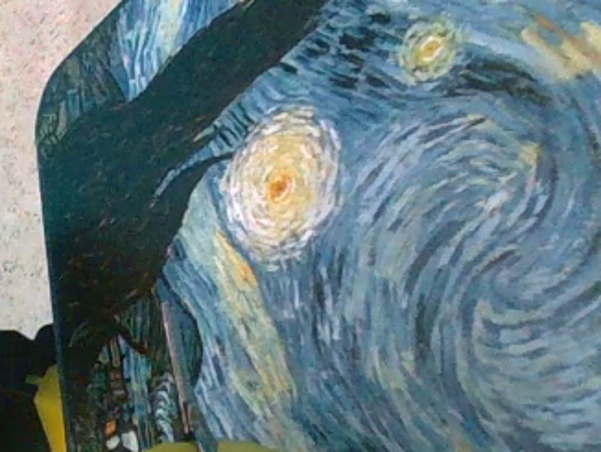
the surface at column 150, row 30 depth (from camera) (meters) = 0.138
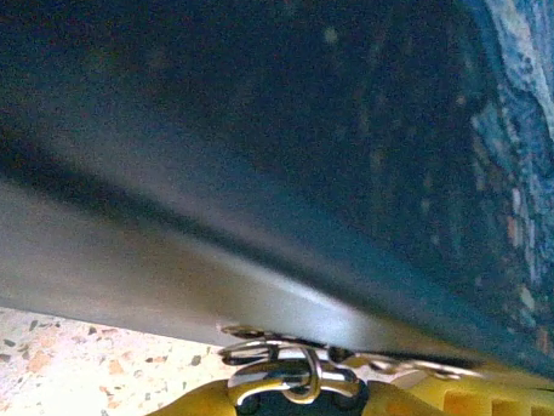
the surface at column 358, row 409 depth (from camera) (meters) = 0.078
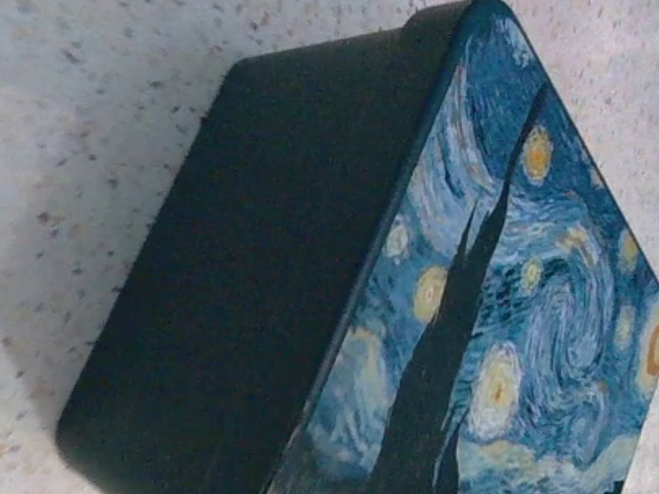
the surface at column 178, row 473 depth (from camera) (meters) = 0.113
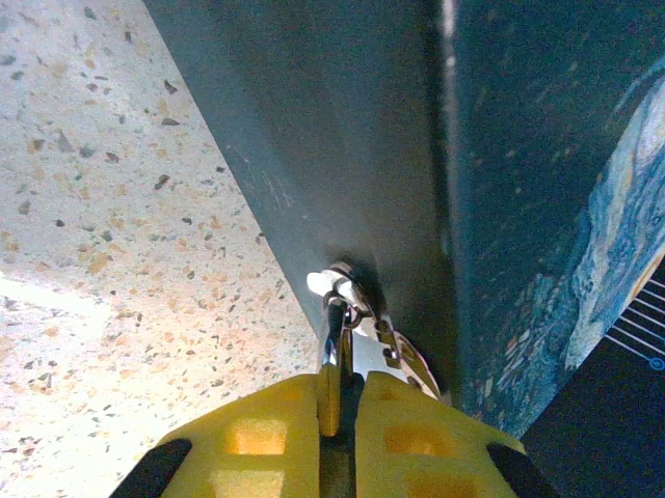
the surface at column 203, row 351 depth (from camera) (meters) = 0.130
